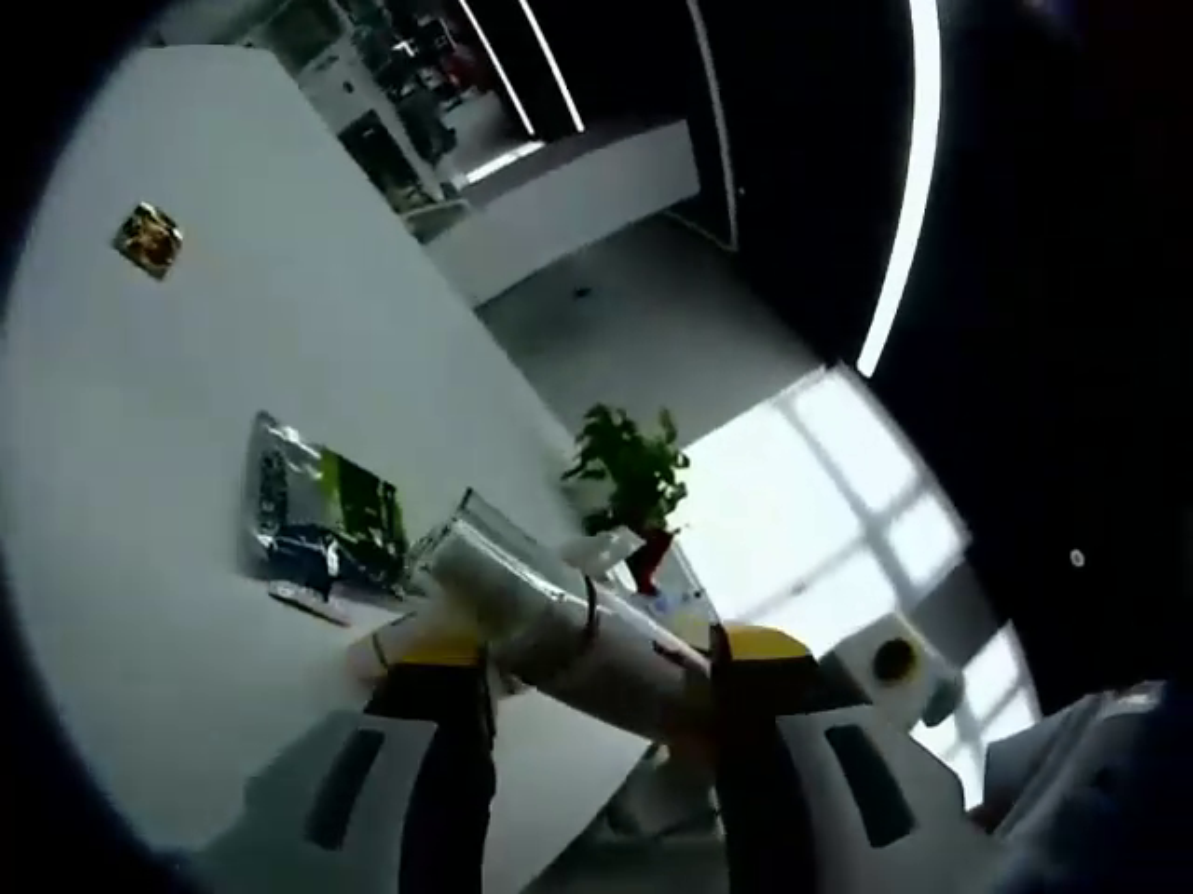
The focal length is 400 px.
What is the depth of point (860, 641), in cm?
16.8
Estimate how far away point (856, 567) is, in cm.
203.6
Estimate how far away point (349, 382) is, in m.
0.333
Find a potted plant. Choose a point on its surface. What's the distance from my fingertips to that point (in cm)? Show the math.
Where the fingertips would meet: at (596, 599), depth ≈ 12.4 cm
Potted plant: at (640, 464), depth ≈ 100.3 cm
Ahead = object depth - fingertip depth = 100.3 - 12.4 = 87.9 cm
Right of the fingertips ≈ 9.5 cm
Down from the fingertips ≈ -0.5 cm
Straight-line distance = sqrt(ahead^2 + right^2 + down^2) = sqrt(87.9^2 + 9.5^2 + (-0.5)^2) = 88.4 cm
